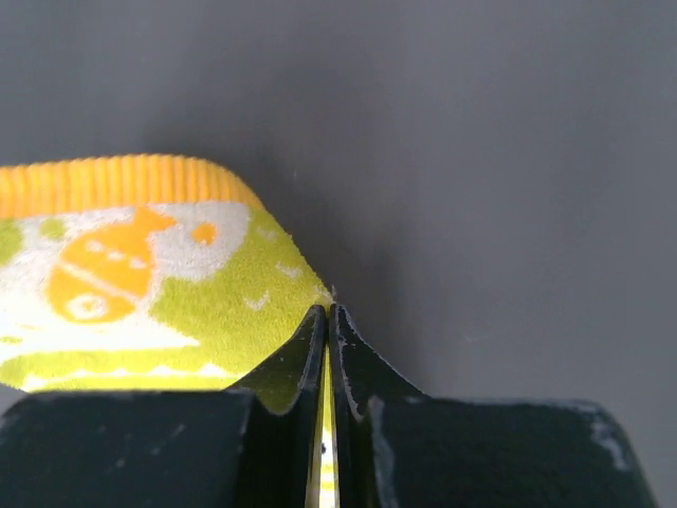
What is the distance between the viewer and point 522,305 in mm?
180

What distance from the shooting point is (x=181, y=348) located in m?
0.152

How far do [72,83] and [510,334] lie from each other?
253 millimetres

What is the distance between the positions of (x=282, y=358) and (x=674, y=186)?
0.556 feet

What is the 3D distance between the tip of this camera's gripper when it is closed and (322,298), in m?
0.009

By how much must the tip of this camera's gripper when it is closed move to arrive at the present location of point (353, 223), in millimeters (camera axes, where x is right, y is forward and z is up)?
(11, 43, 36)

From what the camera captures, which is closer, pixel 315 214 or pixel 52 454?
pixel 52 454

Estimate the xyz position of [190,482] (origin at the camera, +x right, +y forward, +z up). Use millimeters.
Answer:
(-11, 29, -16)

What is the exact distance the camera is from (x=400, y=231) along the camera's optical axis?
0.617ft

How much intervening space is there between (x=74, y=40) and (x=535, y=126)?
231 millimetres

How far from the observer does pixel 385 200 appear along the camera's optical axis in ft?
0.617

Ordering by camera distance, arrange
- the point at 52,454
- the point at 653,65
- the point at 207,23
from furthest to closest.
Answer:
1. the point at 207,23
2. the point at 653,65
3. the point at 52,454

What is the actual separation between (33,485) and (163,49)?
0.724 ft

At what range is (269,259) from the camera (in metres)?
0.150

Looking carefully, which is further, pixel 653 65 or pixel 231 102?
pixel 231 102

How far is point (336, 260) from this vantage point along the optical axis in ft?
0.643

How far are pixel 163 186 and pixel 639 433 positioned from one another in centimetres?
21.6

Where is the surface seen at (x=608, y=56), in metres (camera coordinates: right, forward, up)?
(0.108, 0.163, 0.080)

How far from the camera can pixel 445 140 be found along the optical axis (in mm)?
180

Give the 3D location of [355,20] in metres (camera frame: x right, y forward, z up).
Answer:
(0.008, 0.182, 0.105)

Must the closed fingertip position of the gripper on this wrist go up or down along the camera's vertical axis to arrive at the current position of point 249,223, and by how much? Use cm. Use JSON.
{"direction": "up", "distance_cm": 3.2}

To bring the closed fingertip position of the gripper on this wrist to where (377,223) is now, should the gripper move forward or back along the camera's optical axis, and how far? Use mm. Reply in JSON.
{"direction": "forward", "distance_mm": 41}

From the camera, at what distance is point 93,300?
0.444 feet

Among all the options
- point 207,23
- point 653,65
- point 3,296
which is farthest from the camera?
point 207,23

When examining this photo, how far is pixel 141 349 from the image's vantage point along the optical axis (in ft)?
0.512

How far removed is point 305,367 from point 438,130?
0.131 m

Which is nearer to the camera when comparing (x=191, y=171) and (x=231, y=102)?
(x=191, y=171)
